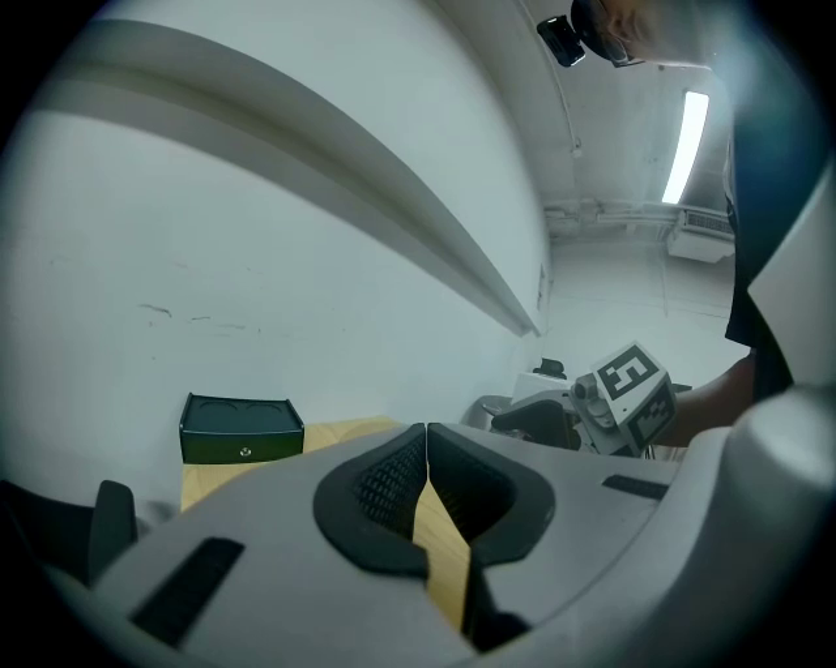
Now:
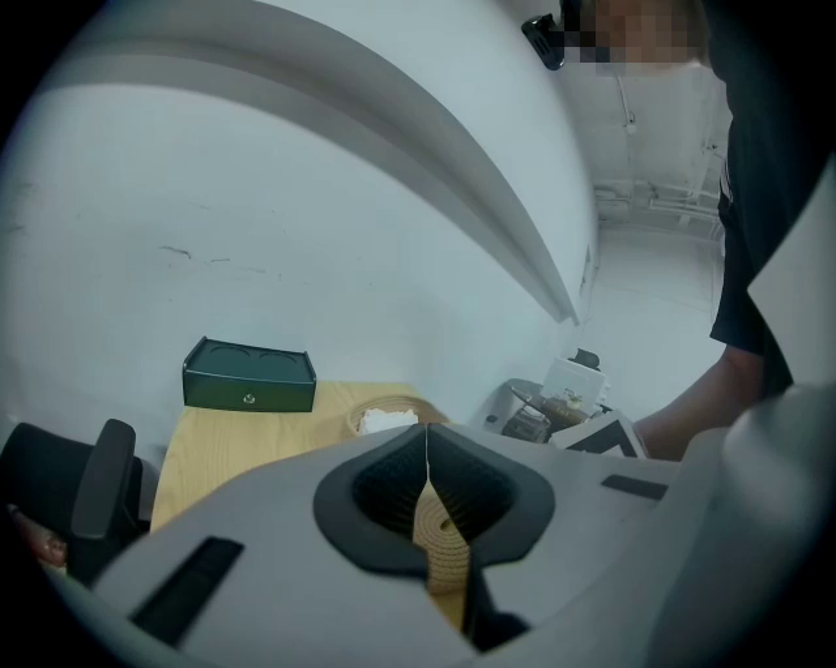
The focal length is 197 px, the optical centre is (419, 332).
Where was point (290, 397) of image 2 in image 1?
[282, 445]
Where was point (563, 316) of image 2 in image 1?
[524, 330]
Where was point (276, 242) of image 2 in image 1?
[253, 298]
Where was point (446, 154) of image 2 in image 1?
[405, 202]
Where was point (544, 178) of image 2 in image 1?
[495, 212]
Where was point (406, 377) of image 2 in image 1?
[383, 410]
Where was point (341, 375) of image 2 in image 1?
[322, 417]
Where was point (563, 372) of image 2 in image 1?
[528, 385]
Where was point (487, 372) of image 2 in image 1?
[458, 393]
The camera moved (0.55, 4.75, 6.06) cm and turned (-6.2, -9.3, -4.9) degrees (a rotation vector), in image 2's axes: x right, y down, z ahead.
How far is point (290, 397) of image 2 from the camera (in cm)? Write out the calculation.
Same point in image 1: (282, 445)
Lens distortion: too large to triangulate
Depth ≈ 33.1 cm
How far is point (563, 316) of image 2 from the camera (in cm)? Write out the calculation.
Same point in image 1: (524, 330)
Lens distortion: too large to triangulate
Depth ≈ 196.3 cm
